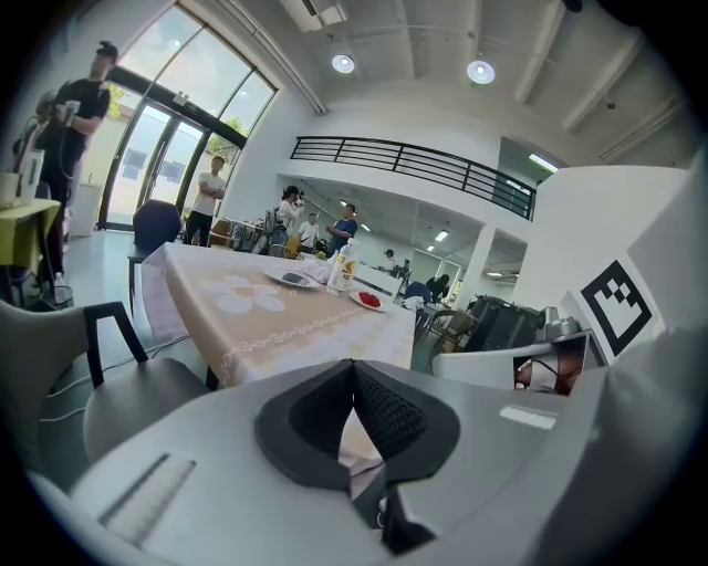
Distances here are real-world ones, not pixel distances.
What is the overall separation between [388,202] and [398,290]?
11.989 ft

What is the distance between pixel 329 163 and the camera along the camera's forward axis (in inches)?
145.07

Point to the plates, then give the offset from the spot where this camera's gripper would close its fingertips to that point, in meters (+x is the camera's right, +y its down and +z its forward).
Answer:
(294, 280), offset (-0.186, -0.051, 0.381)

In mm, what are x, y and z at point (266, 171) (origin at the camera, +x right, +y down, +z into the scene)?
(-2271, -2812, 3618)

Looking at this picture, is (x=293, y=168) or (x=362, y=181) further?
(x=293, y=168)

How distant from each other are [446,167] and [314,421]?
13.903 ft

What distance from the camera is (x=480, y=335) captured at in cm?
186.3

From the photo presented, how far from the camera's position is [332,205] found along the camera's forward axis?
5461 mm

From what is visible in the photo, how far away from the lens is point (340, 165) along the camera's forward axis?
11.792ft

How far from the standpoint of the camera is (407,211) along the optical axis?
13.218 feet

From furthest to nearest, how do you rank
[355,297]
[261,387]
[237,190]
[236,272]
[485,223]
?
[237,190]
[485,223]
[355,297]
[236,272]
[261,387]

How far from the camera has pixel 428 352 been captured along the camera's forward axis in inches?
87.29

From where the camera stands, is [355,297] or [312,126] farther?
[312,126]

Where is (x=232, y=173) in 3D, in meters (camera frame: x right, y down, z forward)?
(-2.854, -2.534, 3.049)

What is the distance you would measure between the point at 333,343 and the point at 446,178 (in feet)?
13.016

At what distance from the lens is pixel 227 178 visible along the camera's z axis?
10.074 feet

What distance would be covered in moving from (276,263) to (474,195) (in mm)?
3772

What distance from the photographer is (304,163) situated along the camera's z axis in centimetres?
389.3
